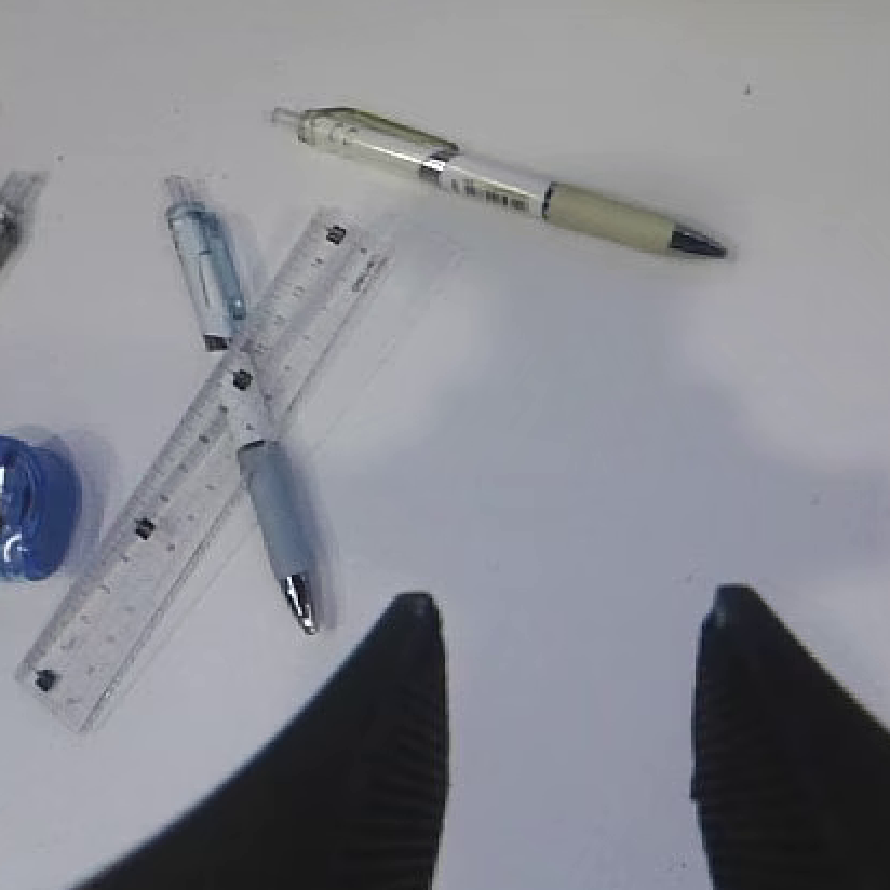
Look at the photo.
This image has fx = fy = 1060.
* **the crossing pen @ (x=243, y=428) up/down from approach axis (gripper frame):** 0.060 m down.
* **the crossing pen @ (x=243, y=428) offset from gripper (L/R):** 0.087 m to the left.
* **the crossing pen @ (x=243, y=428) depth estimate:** 0.301 m.
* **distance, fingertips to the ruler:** 0.213 m.
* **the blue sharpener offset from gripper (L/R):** 0.153 m to the left.
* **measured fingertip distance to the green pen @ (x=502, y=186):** 0.213 m.
